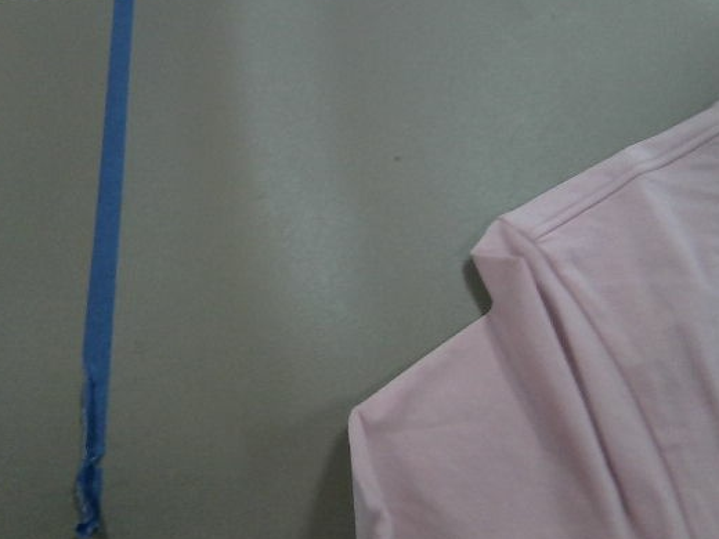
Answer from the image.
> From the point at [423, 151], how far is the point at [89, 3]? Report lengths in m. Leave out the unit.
0.182
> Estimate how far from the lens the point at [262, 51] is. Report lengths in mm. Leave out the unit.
301
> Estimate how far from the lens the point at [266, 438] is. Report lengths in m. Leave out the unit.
0.218
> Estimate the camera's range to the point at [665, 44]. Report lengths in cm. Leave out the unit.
32.4
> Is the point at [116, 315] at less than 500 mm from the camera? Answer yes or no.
yes
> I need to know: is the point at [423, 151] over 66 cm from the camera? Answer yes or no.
no
